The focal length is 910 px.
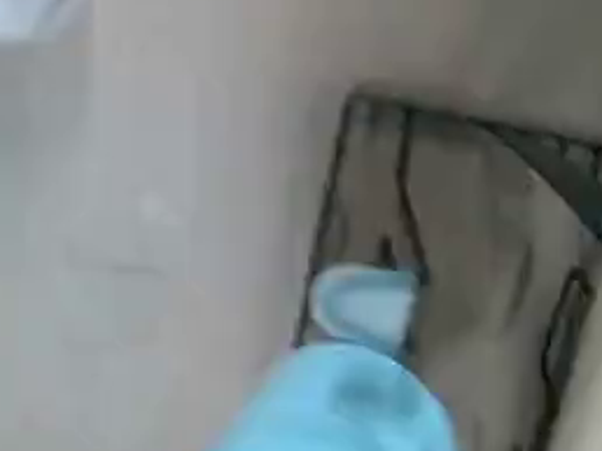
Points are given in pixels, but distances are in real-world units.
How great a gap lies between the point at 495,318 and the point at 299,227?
9.3cm

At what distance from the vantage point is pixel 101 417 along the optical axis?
16.02 inches

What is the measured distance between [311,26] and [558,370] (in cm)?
18.1

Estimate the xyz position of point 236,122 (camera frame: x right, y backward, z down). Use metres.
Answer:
(-0.027, -0.376, -0.043)

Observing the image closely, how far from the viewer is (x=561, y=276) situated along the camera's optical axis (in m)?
0.390

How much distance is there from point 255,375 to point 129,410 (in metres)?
0.059

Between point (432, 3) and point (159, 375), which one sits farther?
point (159, 375)

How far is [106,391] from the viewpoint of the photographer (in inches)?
15.91

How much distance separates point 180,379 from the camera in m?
0.403

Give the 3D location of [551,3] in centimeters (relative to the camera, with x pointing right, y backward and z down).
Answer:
(10.0, -36.4, -8.9)

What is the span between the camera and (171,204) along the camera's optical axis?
384mm

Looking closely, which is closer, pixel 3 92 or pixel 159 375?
pixel 3 92

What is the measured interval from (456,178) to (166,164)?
12.1 cm

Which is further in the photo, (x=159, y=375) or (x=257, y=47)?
(x=159, y=375)

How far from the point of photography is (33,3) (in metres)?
0.340

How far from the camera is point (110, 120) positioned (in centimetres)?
37.6

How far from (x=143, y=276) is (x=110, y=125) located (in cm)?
6.7

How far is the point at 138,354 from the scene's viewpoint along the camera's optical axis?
1.312 feet

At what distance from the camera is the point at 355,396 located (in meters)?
0.216

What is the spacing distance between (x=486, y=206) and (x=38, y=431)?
0.222 m

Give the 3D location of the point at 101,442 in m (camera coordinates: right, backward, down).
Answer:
(-0.091, -0.410, 0.098)
